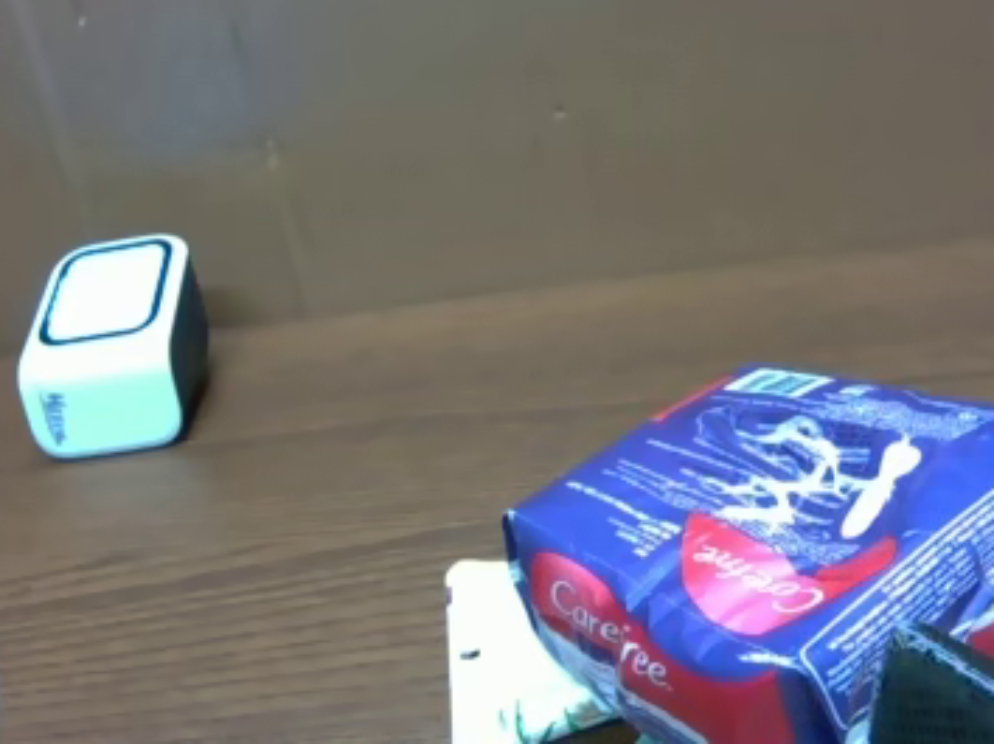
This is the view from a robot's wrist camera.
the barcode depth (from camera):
0.301 m.
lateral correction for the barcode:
Right.
